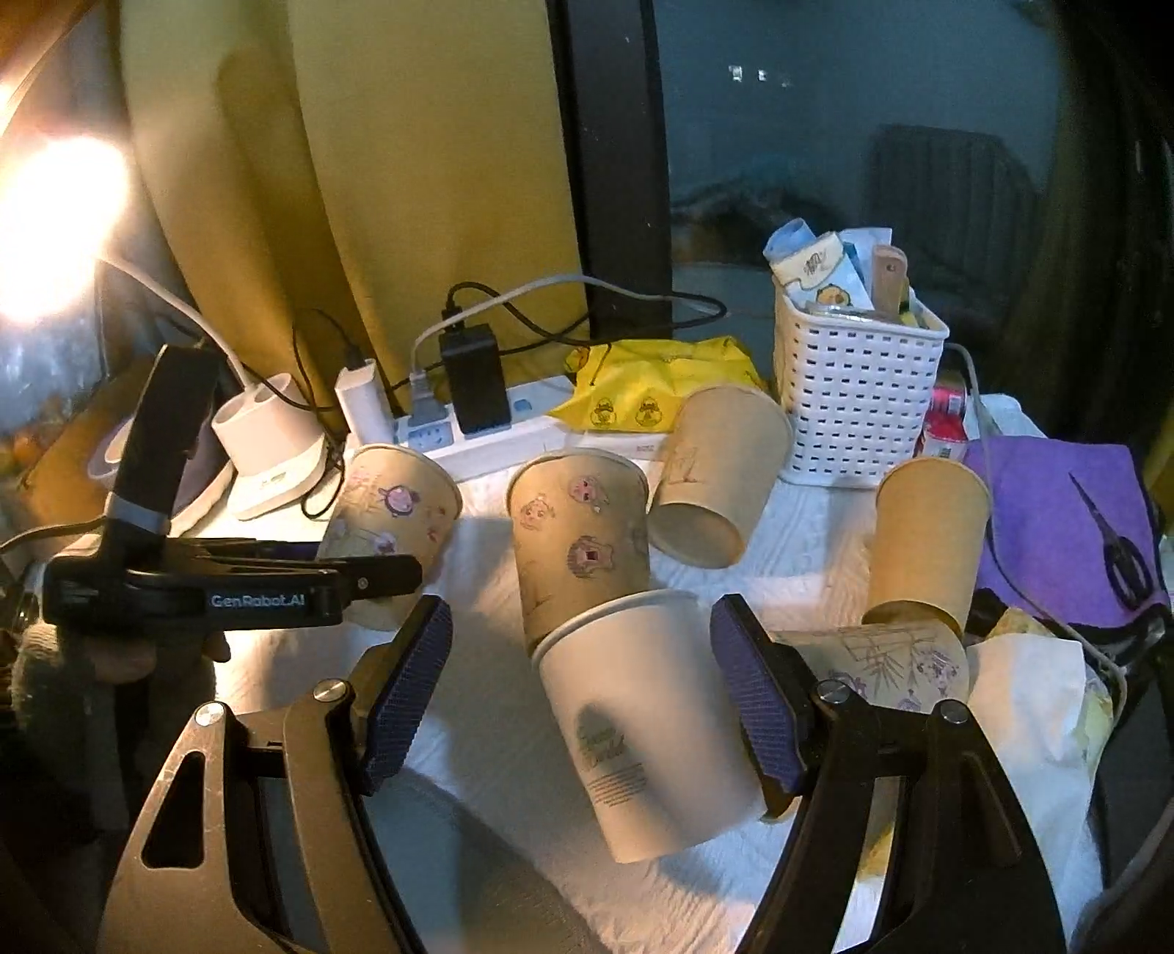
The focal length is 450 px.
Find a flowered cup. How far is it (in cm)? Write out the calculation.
Position in the image: (580, 536)
Edge pixels: (514, 555), (647, 536)
Size in the image = sqrt((647 - 514)^2 + (555 - 536)^2) = 134 px
Actual size ≈ 5.8 cm
Depth = focal length * actual size / size in the image = 450 * 5.8 / 134 = 19.5 cm
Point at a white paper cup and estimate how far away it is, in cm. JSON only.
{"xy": [639, 727], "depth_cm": 11.9}
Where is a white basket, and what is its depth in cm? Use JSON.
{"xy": [855, 390], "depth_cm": 22.3}
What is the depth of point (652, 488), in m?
0.290
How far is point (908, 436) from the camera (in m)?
0.229
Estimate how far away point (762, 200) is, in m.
0.309
